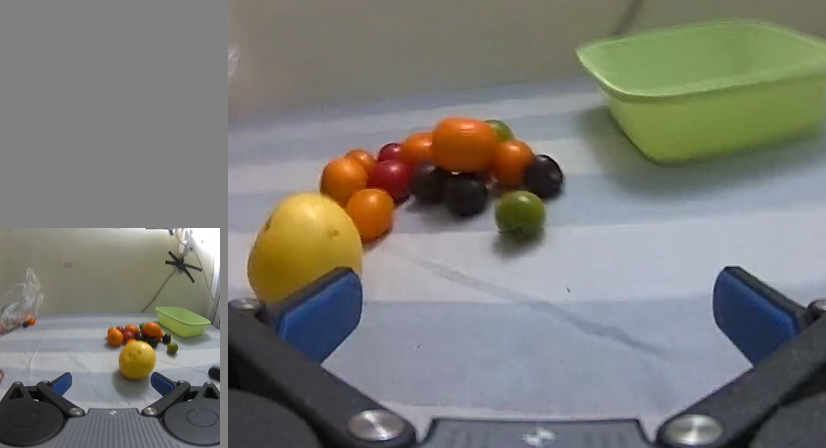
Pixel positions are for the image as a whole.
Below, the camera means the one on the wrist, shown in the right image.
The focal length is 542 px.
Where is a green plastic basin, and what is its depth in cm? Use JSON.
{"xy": [722, 89], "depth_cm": 28.4}
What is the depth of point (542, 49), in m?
0.565
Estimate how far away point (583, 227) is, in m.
0.278
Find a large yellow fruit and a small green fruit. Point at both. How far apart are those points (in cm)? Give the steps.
Large yellow fruit: at (304, 246), depth ≈ 22.3 cm
Small green fruit: at (520, 213), depth ≈ 26.8 cm
Offset across the image ≈ 9.6 cm
Depth offset = 26.8 - 22.3 = 4.5 cm
Distance = √(offset across the image² + depth offset²) = √(9.6² + 4.5²) = 10.6 cm
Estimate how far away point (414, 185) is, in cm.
32.5
